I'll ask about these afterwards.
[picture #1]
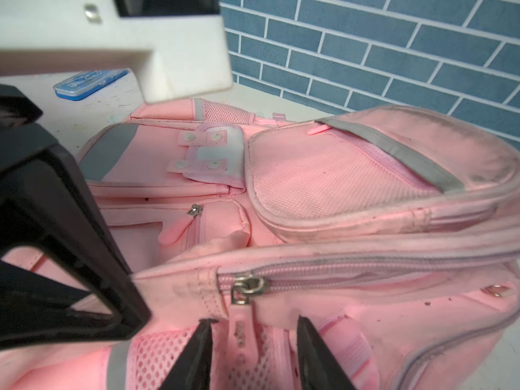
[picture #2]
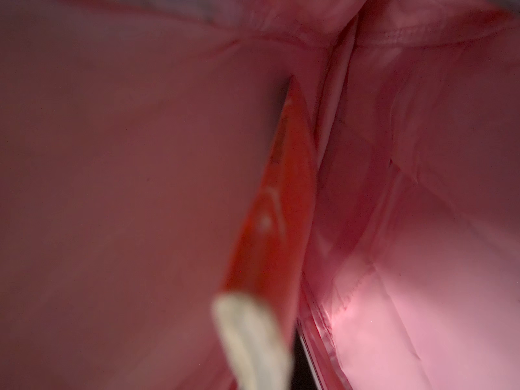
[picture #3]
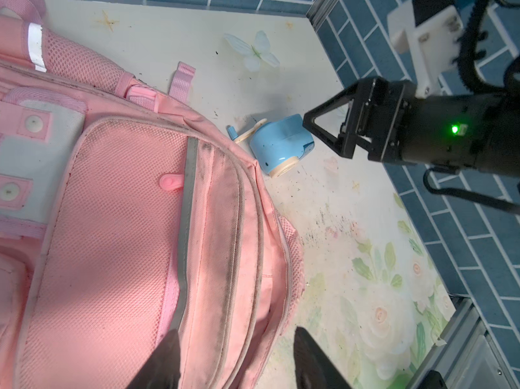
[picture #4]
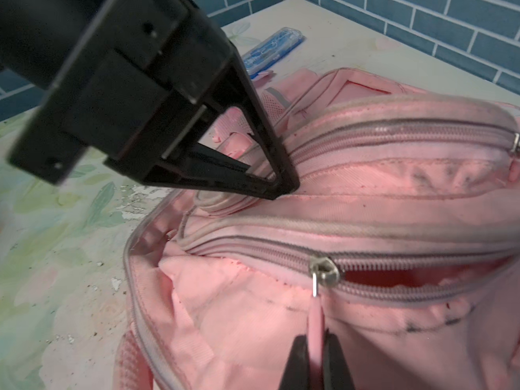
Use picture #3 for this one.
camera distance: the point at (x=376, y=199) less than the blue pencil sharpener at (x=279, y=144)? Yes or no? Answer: no
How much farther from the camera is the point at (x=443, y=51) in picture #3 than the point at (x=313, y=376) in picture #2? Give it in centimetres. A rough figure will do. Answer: 10 centimetres
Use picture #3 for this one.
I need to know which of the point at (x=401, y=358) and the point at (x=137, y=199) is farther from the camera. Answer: the point at (x=401, y=358)
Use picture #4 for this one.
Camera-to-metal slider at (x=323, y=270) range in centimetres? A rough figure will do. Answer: about 10 centimetres
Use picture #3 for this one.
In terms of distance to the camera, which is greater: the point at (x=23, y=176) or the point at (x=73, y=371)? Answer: the point at (x=23, y=176)
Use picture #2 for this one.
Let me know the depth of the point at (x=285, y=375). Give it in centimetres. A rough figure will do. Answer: about 7 centimetres
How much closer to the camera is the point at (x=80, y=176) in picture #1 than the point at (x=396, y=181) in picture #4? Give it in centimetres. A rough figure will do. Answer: 3 centimetres
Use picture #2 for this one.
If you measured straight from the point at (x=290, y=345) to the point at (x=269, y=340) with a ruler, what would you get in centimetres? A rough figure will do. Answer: about 1 centimetre
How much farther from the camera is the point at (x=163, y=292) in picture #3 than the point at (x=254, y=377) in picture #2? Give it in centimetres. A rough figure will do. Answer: 11 centimetres
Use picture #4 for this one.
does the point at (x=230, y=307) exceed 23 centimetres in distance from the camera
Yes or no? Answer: no
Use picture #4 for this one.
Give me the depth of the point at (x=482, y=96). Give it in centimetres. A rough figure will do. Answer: about 36 centimetres
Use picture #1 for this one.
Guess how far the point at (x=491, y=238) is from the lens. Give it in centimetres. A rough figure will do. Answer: about 11 centimetres
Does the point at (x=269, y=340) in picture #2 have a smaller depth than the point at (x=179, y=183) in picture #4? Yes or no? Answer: yes
